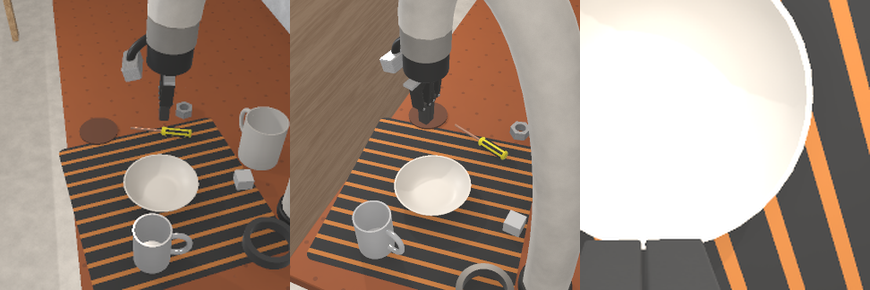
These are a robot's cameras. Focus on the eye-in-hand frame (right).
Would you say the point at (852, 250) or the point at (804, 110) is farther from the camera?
point at (852, 250)
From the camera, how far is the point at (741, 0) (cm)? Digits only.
28.4
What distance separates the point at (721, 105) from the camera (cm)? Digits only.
31.2
